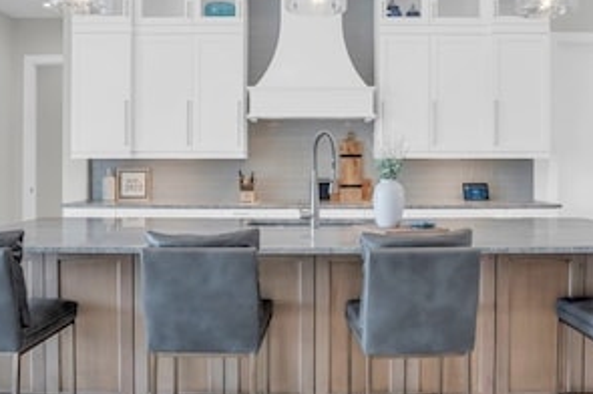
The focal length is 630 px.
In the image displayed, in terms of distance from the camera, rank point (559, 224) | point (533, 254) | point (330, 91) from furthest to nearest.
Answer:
1. point (330, 91)
2. point (559, 224)
3. point (533, 254)

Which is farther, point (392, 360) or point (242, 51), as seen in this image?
point (242, 51)

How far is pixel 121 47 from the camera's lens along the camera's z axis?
5.12 metres

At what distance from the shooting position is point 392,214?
289 cm

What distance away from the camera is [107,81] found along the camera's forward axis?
516cm

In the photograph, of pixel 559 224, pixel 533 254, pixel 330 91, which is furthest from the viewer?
pixel 330 91

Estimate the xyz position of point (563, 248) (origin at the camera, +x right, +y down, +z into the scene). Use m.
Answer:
(1.06, 0.20, 2.47)

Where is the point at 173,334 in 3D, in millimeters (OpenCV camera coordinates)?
(-440, 494, 2329)

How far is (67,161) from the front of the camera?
5422mm

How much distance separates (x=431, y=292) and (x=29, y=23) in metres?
6.63

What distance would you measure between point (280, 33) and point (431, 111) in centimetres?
141

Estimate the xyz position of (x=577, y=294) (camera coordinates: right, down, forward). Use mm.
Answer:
(1260, 431, 2804)

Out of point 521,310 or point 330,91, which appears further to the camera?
point 330,91

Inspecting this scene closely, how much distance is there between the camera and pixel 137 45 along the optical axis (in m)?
5.15

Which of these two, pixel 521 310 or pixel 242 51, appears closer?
pixel 521 310

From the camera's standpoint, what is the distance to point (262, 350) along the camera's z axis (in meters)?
2.84

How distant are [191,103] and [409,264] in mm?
3343

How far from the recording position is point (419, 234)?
7.61 feet

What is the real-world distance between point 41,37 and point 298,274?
5.84 metres

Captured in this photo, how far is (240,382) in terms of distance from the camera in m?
2.83

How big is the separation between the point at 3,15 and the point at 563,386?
6734 millimetres

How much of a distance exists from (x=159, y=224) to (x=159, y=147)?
199cm

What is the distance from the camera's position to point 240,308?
90.4 inches
